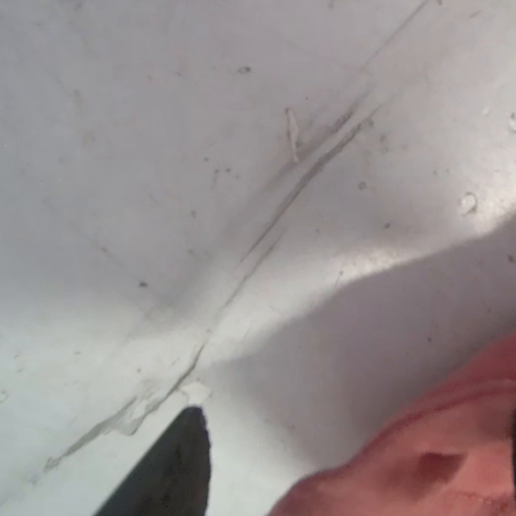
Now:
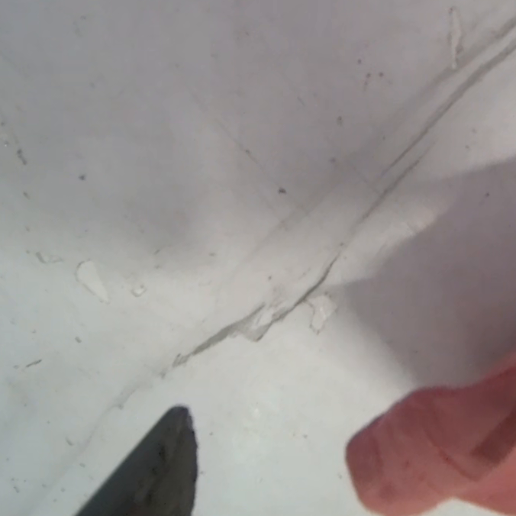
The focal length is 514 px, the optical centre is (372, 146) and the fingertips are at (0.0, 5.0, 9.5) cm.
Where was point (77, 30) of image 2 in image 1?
out of view
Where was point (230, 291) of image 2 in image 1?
[99, 387]
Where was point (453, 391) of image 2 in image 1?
[335, 470]
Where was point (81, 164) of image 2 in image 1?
out of view
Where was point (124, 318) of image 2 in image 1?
out of view
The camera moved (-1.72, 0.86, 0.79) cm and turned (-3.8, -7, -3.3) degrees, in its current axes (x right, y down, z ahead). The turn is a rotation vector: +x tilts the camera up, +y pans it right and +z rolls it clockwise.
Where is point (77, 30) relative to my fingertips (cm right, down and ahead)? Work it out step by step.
Same point in image 1: out of view, so can't triangulate
Depth by eye ~ 9.8 cm
Right of the camera = (x - centre x) * depth / focal length = (77 - 372) * 9.8 / 514 = -5.6 cm
Down from the camera = (y - centre y) * depth / focal length = (30 - 146) * 9.8 / 514 = -2.2 cm
Offset = (right, down, depth) - fingertips = (-5.6, -2.2, 9.8) - (0.0, 5.0, 9.5) = (-5.6, -7.2, 0.3) cm
Would the fingertips close on that exact spot? no
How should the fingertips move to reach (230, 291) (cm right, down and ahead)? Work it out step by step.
Same point in image 1: (99, 387)
Lens distortion: small
With the camera's turn undone = (99, 387) rotated by (3.8, 7, 3.3) degrees = (170, 322)
Shift in x = 170 - 230 = -60 px
Pixels from centre = 170 - 372 = -202 px
Depth = (focal length * move right - pixels from centre * move ahead) / shift = (514 * (-1.72) - (-202) * 0.79) / (-60) = (-884.08 - (-159.58)) / (-60) = -724.5 / (-60) = 12.1 cm
Right of the camera ~ -3.3 cm
Down from the camera ~ 3.2 cm
Offset = (right, down, depth) - fingertips = (-3.3, 3.2, 12.1) - (0.0, 5.0, 9.5) = (-3.3, -1.8, 2.6) cm
Would the fingertips close on that exact spot? no
